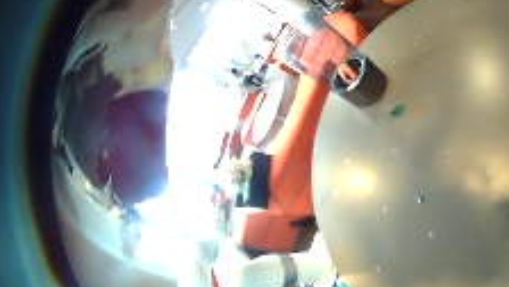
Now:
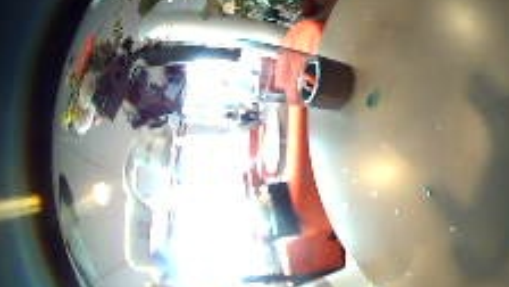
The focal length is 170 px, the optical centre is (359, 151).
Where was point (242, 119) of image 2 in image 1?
[244, 80]
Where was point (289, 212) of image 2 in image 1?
[264, 185]
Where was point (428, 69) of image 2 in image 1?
[452, 106]
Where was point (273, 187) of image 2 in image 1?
[256, 156]
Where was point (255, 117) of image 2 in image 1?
[258, 83]
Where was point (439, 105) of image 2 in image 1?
[451, 136]
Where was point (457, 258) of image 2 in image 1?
[427, 261]
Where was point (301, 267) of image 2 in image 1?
[255, 241]
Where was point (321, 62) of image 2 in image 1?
[366, 62]
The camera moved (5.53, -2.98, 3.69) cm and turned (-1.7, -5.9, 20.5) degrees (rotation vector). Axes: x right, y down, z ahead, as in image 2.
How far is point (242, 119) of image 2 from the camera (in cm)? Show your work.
Match in image 1: (244, 80)
Lens distortion: too large to triangulate
Estimated depth: about 414.3 cm
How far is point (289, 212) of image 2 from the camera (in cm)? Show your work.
Match in image 1: (264, 185)
Lens distortion: too large to triangulate
Estimated depth: about 102.3 cm
